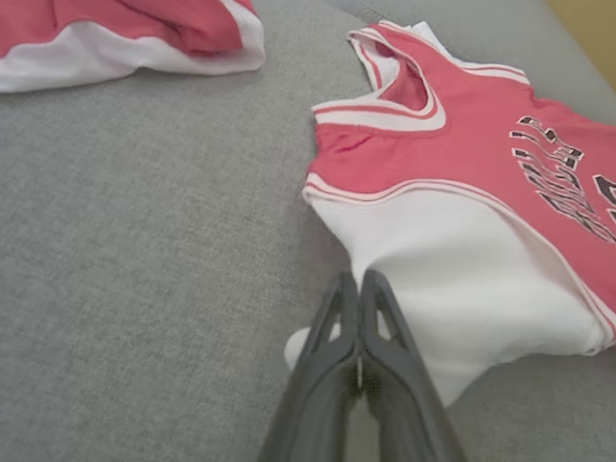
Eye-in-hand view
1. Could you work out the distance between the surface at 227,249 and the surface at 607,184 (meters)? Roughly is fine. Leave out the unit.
0.30
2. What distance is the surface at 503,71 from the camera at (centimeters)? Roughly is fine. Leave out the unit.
40
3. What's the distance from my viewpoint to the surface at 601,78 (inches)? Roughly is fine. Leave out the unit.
29
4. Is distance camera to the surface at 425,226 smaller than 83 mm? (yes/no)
No.
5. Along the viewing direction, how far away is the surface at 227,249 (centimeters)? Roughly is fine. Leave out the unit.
17
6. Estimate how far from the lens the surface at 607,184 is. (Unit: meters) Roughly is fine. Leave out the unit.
0.31
